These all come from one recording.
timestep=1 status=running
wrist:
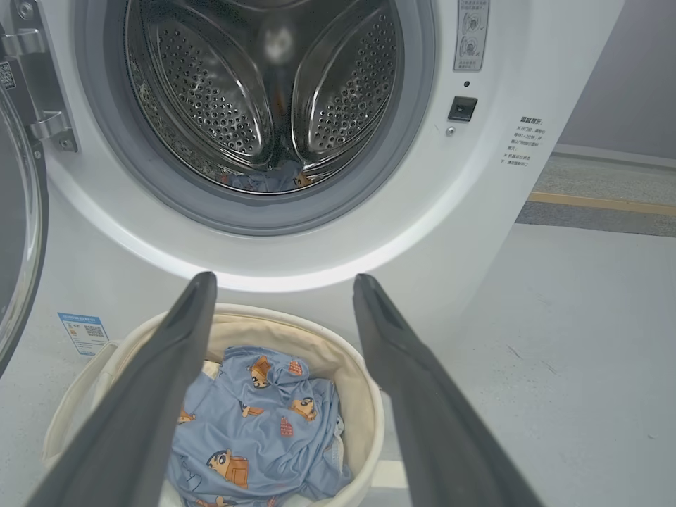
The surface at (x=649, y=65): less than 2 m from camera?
Yes
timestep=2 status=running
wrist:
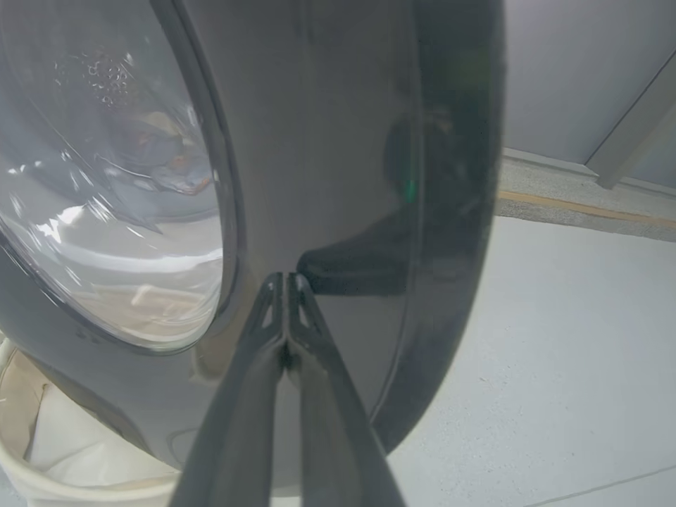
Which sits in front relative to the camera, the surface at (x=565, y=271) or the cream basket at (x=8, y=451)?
cream basket at (x=8, y=451)
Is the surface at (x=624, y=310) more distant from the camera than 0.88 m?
Yes
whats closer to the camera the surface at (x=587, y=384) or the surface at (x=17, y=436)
surface at (x=17, y=436)
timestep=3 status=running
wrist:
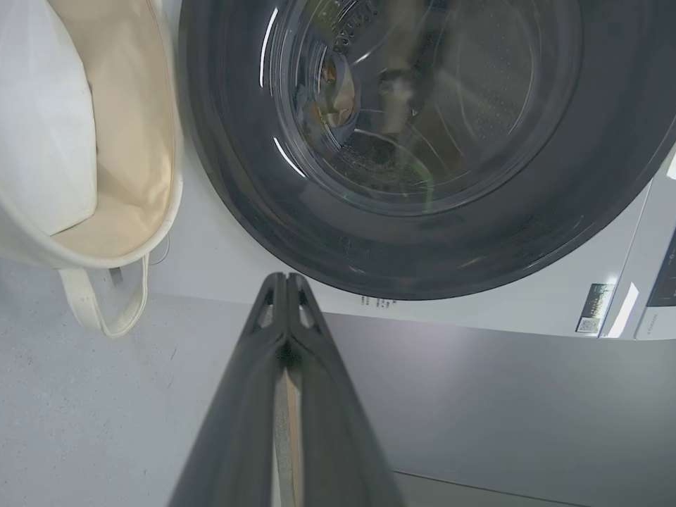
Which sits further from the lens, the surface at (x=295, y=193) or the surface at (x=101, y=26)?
surface at (x=295, y=193)
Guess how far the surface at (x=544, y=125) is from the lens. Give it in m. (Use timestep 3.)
0.332
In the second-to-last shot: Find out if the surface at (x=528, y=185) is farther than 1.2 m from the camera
Yes
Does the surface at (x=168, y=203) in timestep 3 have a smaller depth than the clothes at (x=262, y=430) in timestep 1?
Yes
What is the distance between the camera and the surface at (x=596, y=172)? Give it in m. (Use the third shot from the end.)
1.350
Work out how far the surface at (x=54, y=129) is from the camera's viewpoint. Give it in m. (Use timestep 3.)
0.241
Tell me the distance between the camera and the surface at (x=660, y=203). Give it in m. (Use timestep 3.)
0.338
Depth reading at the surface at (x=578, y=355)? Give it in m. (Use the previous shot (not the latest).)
1.007
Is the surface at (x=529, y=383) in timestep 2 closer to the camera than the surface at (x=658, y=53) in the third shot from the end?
Yes
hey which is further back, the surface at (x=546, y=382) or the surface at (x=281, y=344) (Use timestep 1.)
surface at (x=546, y=382)
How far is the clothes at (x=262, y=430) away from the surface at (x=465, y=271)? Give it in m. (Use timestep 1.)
0.309
